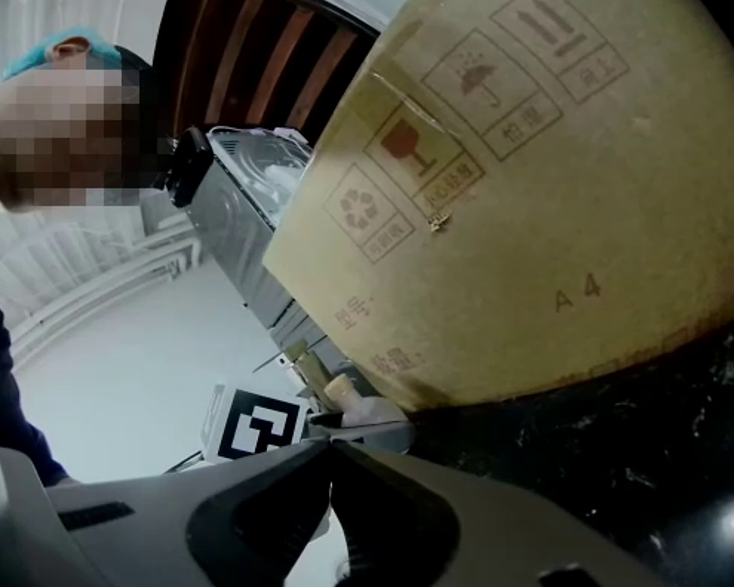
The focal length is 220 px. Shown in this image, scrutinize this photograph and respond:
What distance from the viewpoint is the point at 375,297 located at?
21.5 centimetres

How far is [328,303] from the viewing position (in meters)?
0.255

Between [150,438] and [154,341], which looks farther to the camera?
[154,341]

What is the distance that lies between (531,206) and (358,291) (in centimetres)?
15.7

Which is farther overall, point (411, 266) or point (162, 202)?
point (162, 202)

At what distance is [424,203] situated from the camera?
0.499 feet

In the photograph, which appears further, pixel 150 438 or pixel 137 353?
pixel 137 353

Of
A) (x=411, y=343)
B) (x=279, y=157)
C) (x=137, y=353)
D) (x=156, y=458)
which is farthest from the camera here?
(x=137, y=353)

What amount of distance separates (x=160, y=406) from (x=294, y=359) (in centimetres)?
218.1

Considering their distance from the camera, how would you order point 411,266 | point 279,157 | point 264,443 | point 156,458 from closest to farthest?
point 264,443 < point 411,266 < point 279,157 < point 156,458

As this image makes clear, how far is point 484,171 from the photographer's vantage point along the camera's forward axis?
125 mm

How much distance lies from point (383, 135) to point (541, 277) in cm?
14.1

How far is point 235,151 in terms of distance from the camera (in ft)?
2.317

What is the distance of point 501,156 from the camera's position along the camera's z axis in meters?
0.116

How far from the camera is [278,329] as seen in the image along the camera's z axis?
0.897 metres

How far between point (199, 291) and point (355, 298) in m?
2.541

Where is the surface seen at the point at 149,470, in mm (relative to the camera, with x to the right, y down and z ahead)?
(-1814, 1452, 982)

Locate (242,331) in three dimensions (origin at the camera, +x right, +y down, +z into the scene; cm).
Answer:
(-132.6, 38.2, 213.4)

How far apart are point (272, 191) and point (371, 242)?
0.703m

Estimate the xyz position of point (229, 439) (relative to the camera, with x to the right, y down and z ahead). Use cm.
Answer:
(-9.6, 10.2, 11.8)

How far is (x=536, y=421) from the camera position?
14.8 centimetres

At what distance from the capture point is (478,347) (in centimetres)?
18.5

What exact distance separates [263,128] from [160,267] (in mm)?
1859
